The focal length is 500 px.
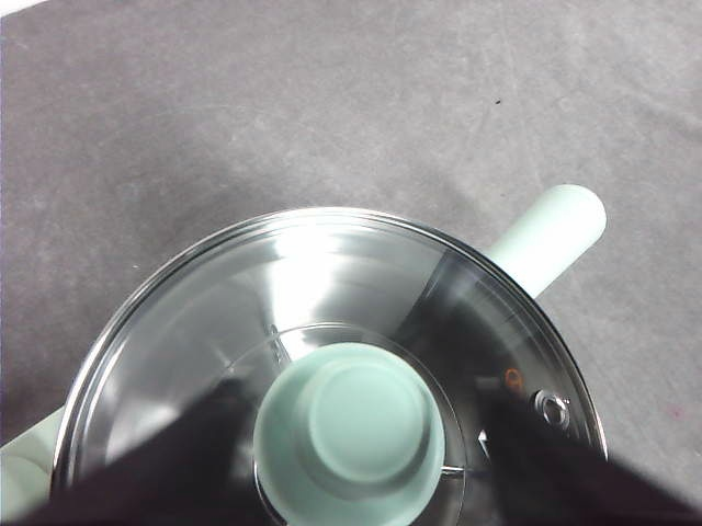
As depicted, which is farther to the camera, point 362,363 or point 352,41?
point 352,41

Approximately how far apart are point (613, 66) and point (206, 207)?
370 millimetres

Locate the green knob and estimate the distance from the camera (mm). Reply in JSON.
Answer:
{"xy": [351, 429], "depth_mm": 108}

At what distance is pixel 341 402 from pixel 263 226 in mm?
75

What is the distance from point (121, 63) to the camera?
37.5 cm

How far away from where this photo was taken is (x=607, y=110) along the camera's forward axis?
16.46 inches

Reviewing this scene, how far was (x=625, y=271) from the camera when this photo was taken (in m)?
0.353

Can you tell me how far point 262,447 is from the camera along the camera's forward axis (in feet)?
0.354

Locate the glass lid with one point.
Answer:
(330, 297)

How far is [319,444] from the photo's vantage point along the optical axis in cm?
10.5

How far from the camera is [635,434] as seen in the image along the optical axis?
30.4 centimetres

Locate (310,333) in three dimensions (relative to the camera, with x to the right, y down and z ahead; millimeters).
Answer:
(-17, 24, 170)

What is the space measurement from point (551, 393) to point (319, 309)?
79mm

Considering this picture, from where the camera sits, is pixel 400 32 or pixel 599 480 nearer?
pixel 599 480

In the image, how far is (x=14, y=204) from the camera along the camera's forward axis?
317 mm

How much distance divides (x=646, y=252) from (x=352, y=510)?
338 millimetres

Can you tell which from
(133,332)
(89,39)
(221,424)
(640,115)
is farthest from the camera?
(640,115)

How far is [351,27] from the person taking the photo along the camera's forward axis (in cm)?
42.2

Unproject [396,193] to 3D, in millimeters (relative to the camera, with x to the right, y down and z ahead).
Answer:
(27, -51, 358)
